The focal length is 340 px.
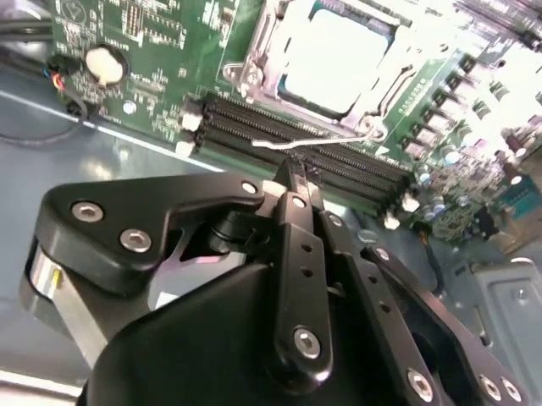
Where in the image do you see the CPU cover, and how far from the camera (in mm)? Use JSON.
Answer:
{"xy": [305, 105], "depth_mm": 190}

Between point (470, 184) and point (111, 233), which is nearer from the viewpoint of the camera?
point (111, 233)

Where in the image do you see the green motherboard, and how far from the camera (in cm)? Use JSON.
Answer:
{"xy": [145, 51], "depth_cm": 18.1}

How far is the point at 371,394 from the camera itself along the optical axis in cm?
6.6

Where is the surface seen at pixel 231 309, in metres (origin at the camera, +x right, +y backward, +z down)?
(-0.008, -0.071, 0.023)

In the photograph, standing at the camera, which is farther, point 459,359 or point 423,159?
point 423,159

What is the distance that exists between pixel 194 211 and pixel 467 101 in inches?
6.48

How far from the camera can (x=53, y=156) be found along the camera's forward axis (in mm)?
184

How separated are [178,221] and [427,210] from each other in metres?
0.200

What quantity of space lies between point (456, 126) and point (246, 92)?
0.404 ft

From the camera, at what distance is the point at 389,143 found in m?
0.206

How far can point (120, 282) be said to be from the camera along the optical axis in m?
0.067

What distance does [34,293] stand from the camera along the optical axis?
7.6cm

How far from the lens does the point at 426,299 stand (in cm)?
10.1

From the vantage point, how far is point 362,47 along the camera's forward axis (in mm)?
162

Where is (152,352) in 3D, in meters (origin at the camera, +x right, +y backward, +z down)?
(-0.019, -0.056, 0.025)

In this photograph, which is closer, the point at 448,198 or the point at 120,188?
the point at 120,188

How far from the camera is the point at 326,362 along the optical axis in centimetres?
6.1

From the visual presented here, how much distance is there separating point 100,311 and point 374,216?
0.708ft

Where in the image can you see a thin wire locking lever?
[326, 142]
